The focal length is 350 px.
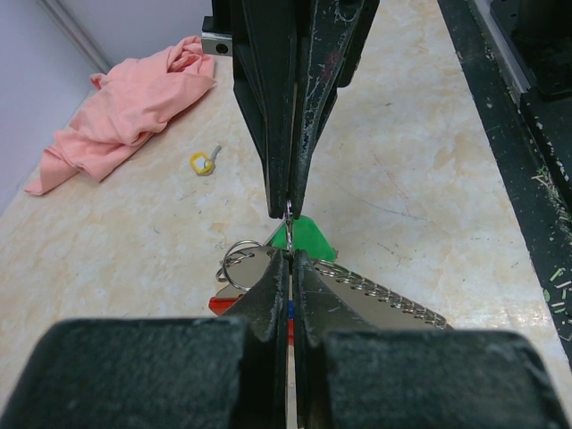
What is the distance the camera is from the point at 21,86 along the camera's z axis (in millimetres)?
621

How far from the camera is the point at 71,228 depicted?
469 millimetres

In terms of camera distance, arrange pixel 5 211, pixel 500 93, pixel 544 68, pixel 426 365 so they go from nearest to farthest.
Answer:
pixel 426 365, pixel 544 68, pixel 500 93, pixel 5 211

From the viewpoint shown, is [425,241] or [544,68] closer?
[425,241]

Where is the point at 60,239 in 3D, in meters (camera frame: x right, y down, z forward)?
(-0.307, 0.033, 0.461)

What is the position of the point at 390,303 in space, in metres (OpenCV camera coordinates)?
(0.051, 0.045, 0.177)

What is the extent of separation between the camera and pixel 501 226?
271mm

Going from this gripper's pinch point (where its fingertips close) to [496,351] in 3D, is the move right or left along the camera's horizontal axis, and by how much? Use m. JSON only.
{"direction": "right", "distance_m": 0.018}

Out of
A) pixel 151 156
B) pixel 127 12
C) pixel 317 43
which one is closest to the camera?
pixel 317 43

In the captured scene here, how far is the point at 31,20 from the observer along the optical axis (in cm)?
65.1

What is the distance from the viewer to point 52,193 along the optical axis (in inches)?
21.36

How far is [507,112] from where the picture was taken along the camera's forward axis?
0.357 meters

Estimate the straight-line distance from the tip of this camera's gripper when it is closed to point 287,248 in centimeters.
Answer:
0.5

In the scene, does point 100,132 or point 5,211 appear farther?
point 5,211

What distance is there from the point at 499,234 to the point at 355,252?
0.368 feet

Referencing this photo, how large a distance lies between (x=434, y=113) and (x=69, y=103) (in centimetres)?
70.9

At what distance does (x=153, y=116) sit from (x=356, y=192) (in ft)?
1.092

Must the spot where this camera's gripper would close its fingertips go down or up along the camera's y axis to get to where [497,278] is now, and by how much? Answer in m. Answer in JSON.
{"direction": "down", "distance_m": 0.027}

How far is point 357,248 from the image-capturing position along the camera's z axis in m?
0.303

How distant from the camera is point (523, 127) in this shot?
13.32 inches

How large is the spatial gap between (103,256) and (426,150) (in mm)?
380

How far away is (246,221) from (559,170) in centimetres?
28.3

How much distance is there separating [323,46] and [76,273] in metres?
0.413

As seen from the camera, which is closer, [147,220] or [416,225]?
[416,225]

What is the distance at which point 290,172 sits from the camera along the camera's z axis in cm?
13.9

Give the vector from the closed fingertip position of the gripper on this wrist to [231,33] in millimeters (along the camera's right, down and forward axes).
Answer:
(-27, -100, 4)

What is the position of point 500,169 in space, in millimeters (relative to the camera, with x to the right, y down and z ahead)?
(193, -42, 318)
